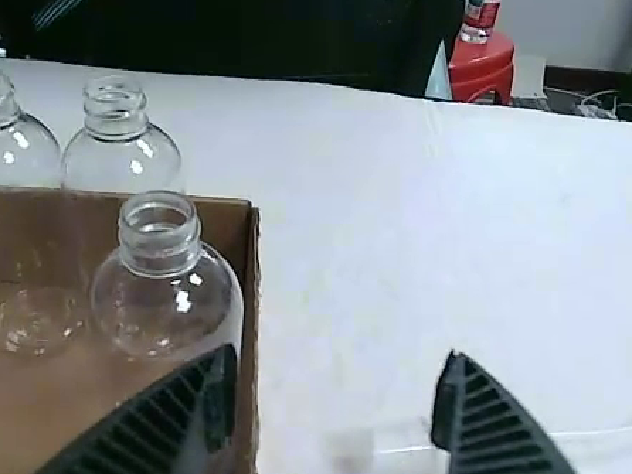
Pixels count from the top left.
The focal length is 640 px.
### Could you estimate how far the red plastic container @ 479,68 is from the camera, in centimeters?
136.3 cm

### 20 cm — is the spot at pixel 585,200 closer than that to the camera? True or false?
False

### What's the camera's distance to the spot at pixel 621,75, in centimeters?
214.4 cm

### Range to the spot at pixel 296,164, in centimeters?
37.2 cm

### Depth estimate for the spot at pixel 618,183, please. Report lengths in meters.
0.397 m

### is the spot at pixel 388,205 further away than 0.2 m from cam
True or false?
True

